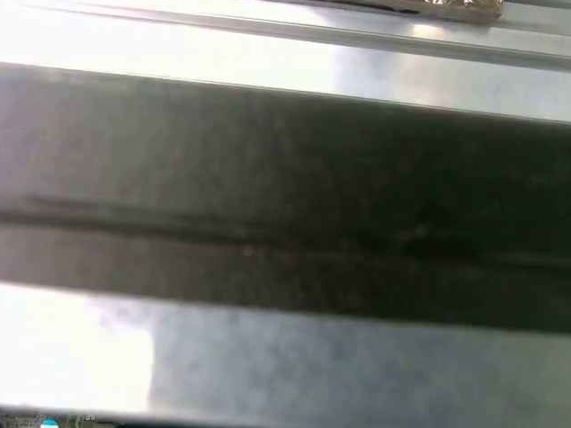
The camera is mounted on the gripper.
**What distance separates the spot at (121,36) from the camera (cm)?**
The camera is 20.0 centimetres from the spot at (121,36).

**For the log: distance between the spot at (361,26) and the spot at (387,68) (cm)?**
They're about 2.9 centimetres apart.

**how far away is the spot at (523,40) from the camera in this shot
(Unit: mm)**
The spot at (523,40) sits about 209 millimetres away.

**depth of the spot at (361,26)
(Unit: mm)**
Looks like 206 millimetres.

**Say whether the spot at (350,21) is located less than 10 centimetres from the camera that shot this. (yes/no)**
No

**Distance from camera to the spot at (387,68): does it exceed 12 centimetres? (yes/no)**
Yes

